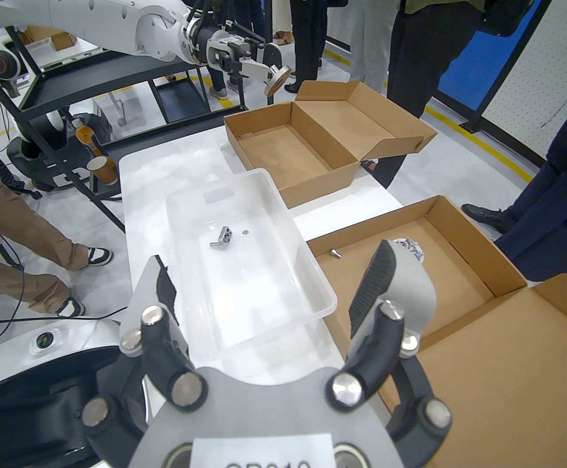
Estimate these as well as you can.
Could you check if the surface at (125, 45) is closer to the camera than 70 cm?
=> Yes.
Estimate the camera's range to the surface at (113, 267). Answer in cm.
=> 107.5
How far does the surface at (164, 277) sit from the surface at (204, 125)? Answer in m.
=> 1.108
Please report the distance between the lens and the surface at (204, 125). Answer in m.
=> 1.014
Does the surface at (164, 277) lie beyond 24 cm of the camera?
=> No.
